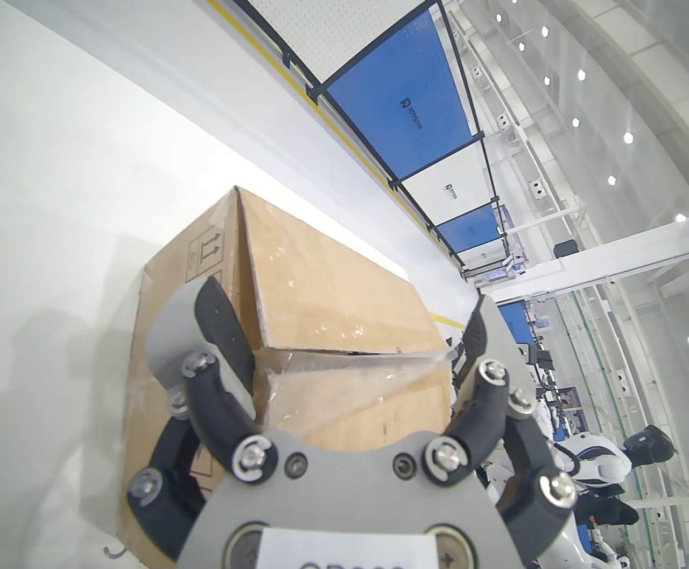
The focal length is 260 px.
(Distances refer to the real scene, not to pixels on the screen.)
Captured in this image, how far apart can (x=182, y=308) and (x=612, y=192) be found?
858.5 centimetres

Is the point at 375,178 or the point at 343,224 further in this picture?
the point at 375,178

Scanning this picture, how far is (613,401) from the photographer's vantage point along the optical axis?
230.63 inches

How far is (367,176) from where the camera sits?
8.768 ft

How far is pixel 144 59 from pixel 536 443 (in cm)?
162.0

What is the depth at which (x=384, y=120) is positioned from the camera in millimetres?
2427

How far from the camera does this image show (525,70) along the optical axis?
5313 millimetres

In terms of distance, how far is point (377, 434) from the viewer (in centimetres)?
20.1

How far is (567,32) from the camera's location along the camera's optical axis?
4.407m

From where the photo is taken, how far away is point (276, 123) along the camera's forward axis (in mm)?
1630

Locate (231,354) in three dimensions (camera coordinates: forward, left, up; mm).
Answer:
(89, 42, -25)

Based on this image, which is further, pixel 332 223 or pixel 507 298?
pixel 507 298

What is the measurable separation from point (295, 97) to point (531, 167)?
6.021m

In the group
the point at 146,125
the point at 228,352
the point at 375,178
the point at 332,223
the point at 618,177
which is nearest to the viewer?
the point at 228,352

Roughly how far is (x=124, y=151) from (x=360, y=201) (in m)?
2.236

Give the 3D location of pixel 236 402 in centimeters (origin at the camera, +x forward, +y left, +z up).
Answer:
(7.5, 3.4, -3.5)

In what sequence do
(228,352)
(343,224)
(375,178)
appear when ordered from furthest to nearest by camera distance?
(375,178)
(343,224)
(228,352)

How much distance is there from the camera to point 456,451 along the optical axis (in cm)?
6.0

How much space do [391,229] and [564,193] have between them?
5.842m

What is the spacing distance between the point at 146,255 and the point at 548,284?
7.756 m

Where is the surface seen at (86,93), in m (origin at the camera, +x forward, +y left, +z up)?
(0.244, 0.281, 0.202)

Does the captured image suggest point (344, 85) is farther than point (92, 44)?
Yes

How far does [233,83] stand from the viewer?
4.560 feet
